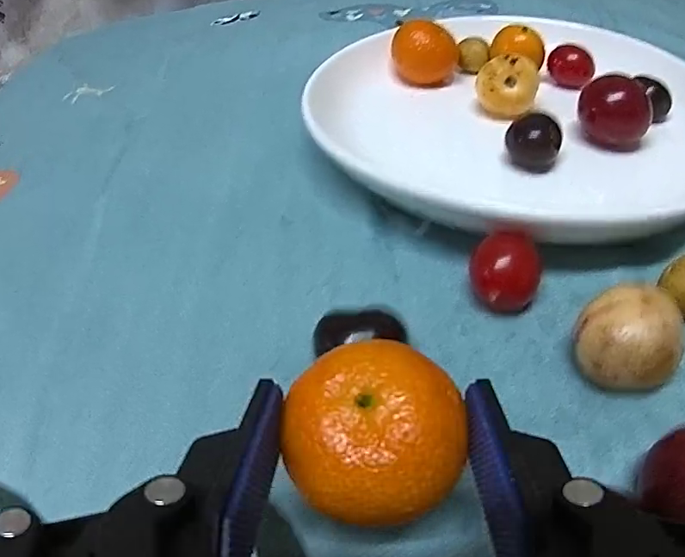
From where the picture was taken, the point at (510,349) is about 0.184m away.
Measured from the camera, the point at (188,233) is 0.251m away.
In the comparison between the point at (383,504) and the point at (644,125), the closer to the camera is the point at (383,504).
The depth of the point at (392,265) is 0.222m.
